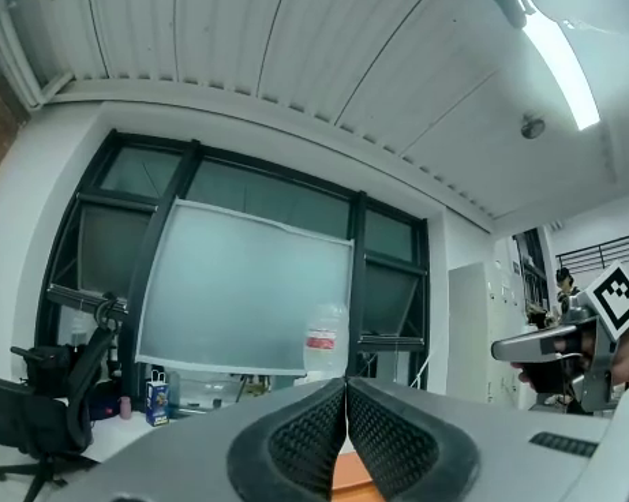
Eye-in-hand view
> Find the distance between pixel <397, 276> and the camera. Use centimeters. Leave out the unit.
208.3
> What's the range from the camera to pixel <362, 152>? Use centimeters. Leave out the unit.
186.7
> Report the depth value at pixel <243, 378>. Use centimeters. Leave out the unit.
146.3
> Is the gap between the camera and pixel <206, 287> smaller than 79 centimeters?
no
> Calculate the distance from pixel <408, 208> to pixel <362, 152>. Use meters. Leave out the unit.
0.867
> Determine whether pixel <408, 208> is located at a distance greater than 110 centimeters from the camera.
yes
